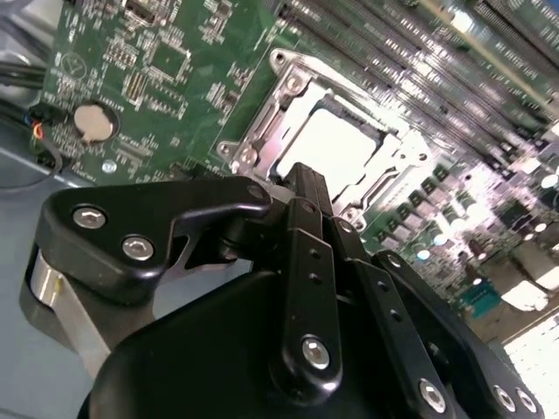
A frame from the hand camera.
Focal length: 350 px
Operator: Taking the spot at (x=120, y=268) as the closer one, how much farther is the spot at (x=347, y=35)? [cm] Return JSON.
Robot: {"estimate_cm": 9.1}
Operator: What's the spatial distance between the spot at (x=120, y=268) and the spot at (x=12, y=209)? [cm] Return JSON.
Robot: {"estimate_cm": 14.3}
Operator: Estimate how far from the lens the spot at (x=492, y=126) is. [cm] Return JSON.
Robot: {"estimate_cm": 17.9}
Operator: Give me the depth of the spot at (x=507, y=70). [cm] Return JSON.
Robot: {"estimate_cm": 16.5}
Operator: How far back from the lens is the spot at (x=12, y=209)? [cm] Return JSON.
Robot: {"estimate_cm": 16.8}
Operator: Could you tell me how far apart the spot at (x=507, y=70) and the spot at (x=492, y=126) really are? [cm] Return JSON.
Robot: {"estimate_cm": 2.7}
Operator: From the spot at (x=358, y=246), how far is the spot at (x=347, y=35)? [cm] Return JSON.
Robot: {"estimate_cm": 10.1}
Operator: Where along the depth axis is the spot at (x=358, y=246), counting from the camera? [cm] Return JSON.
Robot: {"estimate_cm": 11.4}
